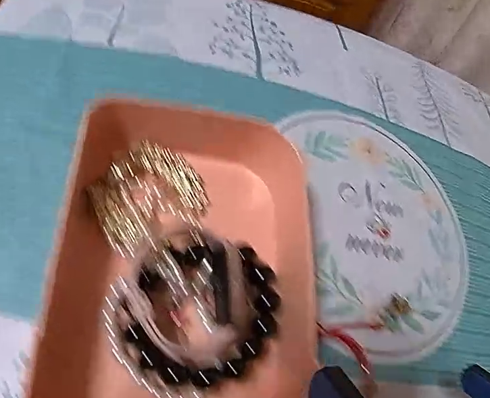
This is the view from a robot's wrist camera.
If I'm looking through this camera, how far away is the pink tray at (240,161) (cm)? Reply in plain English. The pink tray at (240,161) has a depth from the camera of 28.2 centimeters.
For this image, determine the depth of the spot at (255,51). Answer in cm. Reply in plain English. The distance from the camera to the spot at (255,51) is 36.5 centimeters.
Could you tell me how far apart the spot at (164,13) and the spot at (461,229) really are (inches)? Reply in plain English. As the crow flies, the spot at (164,13) to the spot at (461,229) is 13.0 inches.
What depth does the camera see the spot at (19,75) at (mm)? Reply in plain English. The spot at (19,75) appears at a camera distance of 278 millimeters.
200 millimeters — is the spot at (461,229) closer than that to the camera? no
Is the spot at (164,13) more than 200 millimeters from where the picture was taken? yes
